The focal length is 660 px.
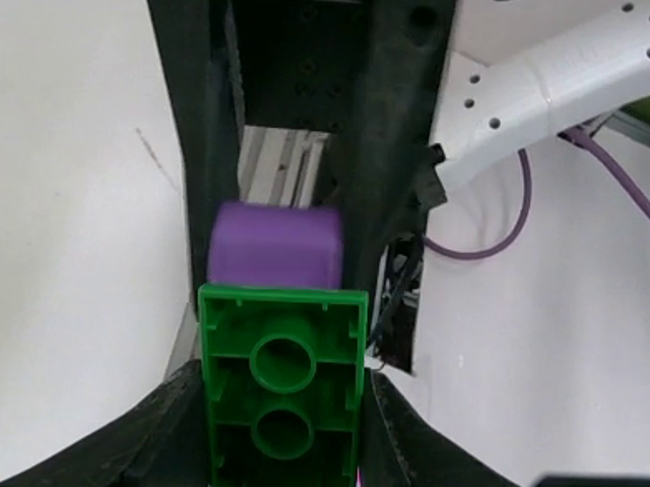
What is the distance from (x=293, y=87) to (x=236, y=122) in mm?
35

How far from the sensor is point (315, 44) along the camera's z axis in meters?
0.194

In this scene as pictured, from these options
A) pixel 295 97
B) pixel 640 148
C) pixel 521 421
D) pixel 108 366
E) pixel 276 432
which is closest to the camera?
pixel 276 432

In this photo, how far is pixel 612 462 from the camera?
1.890 feet

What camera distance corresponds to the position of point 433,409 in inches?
20.96

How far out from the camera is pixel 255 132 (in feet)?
2.038

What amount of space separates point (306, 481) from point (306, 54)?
12.3 cm

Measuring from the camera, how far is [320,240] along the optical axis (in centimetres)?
15.6

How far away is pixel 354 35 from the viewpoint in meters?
0.192

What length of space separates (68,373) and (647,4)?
0.444 m

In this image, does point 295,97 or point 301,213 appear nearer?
point 301,213

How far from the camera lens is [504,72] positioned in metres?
0.444

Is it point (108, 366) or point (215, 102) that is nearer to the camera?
point (215, 102)

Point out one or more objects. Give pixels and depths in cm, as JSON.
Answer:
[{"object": "green lego", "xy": [283, 403], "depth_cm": 12.8}]

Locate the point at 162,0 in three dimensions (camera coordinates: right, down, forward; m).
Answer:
(-0.038, -0.057, 0.158)

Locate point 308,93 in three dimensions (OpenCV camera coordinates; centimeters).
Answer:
(-0.5, -4.6, 20.9)

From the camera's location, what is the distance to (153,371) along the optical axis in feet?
1.505

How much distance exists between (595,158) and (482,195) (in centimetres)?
20.0
